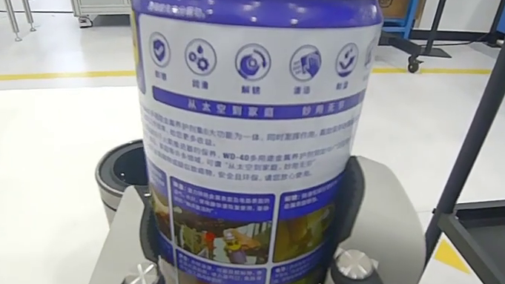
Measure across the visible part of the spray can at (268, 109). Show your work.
True span ≈ 5.5 cm
Edge pixels: (140, 109), (361, 109)
Span in pixels = 361 − 140 = 221 px
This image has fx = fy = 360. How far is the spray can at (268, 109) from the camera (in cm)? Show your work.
Distance from the camera = focal length × true span / span in pixels = 360 × 5.5 / 221 = 9.0 cm
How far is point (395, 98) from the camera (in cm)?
193.4
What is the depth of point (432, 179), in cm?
133.4
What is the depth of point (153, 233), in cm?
10.4
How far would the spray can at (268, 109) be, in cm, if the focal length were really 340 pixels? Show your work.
Distance from the camera = focal length × true span / span in pixels = 340 × 5.5 / 221 = 8.5 cm
